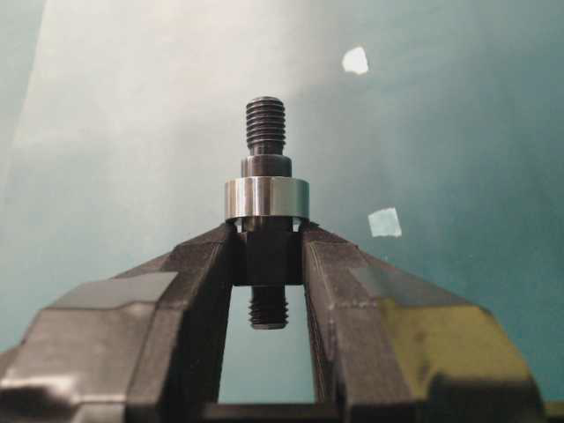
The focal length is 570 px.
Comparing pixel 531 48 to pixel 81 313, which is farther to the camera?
pixel 531 48

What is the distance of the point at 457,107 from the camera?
0.774 feet

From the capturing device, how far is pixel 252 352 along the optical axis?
0.207m

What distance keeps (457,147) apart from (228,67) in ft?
0.375

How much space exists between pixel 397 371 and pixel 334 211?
15.8 cm

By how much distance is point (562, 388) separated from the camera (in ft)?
0.590

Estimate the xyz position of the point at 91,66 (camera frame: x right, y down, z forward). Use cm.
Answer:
(-9.6, -7.9, 29.4)

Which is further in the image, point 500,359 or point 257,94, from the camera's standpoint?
point 257,94

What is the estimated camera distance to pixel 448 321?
0.246ft

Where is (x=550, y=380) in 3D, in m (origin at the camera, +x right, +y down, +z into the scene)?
(0.086, 0.051, 0.182)

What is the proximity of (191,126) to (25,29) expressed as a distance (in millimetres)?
134

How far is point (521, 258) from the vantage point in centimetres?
20.1

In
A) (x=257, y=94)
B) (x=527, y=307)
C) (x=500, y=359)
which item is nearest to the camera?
(x=500, y=359)

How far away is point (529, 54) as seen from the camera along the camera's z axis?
0.241 m

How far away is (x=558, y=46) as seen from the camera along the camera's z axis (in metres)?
0.240

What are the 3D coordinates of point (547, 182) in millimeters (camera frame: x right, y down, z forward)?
(100, -14, 213)

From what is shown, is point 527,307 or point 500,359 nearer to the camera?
point 500,359

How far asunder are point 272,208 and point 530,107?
5.24 inches

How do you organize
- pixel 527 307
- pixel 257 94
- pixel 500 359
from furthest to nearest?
pixel 257 94, pixel 527 307, pixel 500 359

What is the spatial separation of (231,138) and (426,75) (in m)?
0.089

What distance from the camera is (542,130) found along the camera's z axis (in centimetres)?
22.3

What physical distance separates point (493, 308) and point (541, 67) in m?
0.108

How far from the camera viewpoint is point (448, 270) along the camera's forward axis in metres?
0.205
